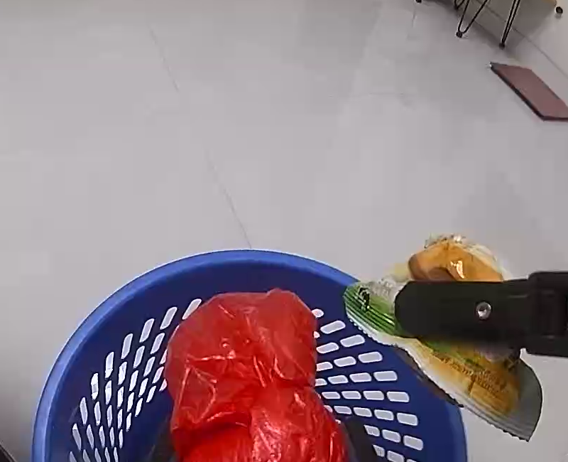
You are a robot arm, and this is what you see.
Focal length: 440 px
(1) What's the distance between pixel column 158, row 338 and pixel column 458, row 50?
[A] 1.97 m
[B] 0.61 m
[C] 1.33 m
[D] 0.90 m
Solution: C
(2) I want to know how far pixel column 158, row 274 is from the camera.
[A] 0.36 m
[B] 0.17 m
[C] 0.25 m
[D] 0.52 m
Solution: C
(3) Camera-to-pixel column 158, row 338 range?
[A] 0.29 m
[B] 0.42 m
[C] 0.63 m
[D] 0.20 m
Solution: A
